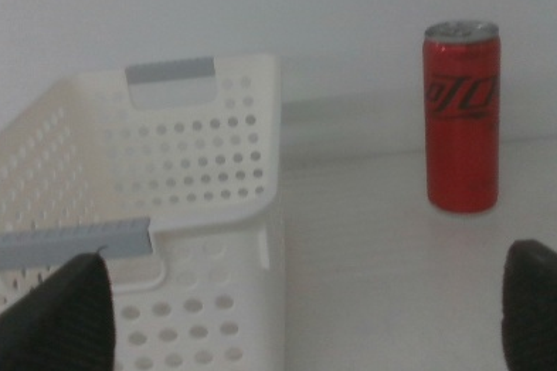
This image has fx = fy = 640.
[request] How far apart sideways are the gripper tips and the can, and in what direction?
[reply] Right 4.8 inches.
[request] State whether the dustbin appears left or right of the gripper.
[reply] Left.
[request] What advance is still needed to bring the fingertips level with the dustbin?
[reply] About 15.6 inches.
